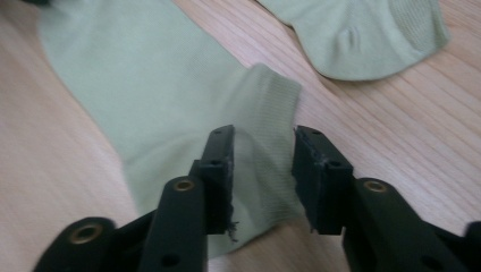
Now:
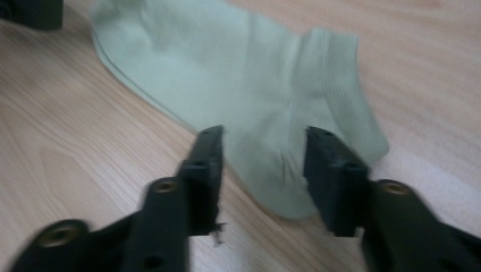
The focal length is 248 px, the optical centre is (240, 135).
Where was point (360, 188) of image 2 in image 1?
on the gripper
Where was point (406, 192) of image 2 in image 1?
on the gripper
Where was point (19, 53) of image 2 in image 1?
out of view
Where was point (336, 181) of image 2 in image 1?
on the gripper
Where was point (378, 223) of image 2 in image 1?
on the gripper
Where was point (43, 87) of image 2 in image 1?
out of view
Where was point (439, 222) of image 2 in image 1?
on the gripper
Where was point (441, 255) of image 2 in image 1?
on the gripper
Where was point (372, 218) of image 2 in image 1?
on the gripper
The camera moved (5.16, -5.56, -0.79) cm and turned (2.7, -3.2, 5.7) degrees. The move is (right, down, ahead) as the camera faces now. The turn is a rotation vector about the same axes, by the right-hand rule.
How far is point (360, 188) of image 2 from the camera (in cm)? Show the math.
In image 1: it moves with the camera, so can't triangulate
Depth by eye ~ 7.0 cm
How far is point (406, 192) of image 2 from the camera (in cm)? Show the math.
In image 1: it moves with the camera, so can't triangulate
Depth by eye ~ 6.7 cm
